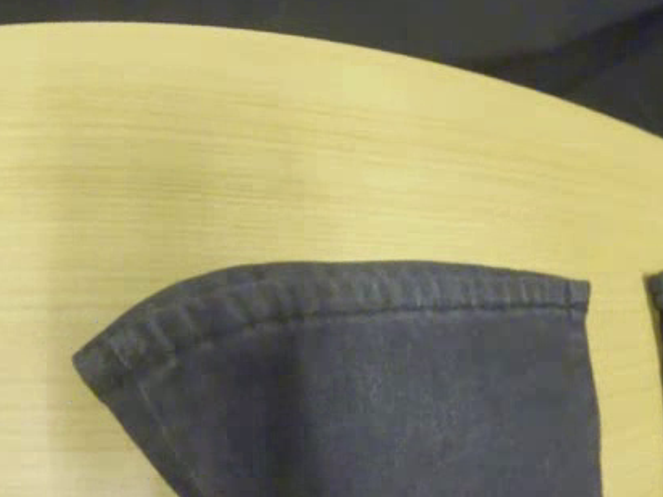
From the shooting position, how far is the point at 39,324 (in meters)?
0.149

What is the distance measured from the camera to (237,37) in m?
0.238

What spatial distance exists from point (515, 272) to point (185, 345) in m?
0.153

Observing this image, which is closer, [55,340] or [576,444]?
[55,340]

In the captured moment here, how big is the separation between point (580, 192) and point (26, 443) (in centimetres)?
31.1

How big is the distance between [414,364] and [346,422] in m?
0.038

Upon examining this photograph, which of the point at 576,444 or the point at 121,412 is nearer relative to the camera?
the point at 121,412

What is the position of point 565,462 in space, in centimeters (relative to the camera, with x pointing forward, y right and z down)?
(19.9, 11.1, 10.4)

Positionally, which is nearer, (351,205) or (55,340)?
(55,340)

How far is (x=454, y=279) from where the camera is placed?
0.698 ft

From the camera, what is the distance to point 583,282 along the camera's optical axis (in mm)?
249

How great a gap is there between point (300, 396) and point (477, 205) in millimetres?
137

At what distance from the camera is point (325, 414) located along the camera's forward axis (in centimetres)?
16.6

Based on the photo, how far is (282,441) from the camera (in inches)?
6.15

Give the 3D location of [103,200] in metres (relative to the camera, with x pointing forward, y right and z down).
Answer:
(0.177, -0.083, -0.022)

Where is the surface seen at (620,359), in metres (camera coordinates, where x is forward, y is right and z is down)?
(0.241, 0.158, 0.060)

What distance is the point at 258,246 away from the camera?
0.188 meters

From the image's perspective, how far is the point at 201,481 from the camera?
141 mm

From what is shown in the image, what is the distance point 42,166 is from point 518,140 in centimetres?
24.5

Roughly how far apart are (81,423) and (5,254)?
0.241 feet

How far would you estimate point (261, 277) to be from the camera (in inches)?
6.99
